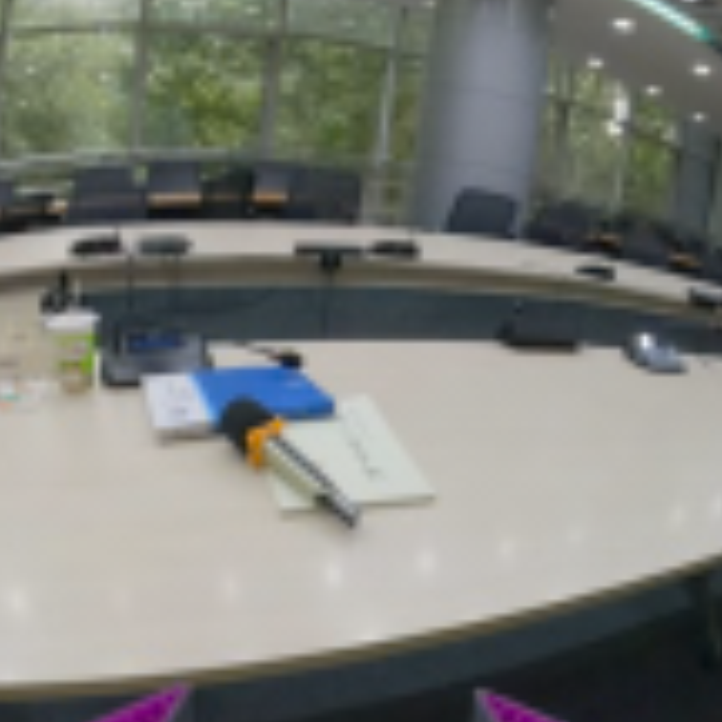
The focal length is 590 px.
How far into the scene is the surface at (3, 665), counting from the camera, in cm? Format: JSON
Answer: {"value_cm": 41.6}
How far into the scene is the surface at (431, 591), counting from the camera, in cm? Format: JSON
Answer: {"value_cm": 60.6}
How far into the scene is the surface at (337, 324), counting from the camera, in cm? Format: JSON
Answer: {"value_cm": 295.1}
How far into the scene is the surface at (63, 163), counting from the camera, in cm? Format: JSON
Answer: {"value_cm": 483.9}
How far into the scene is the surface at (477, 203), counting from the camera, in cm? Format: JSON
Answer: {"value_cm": 392.6}
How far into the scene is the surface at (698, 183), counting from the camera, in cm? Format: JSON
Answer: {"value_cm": 804.2}
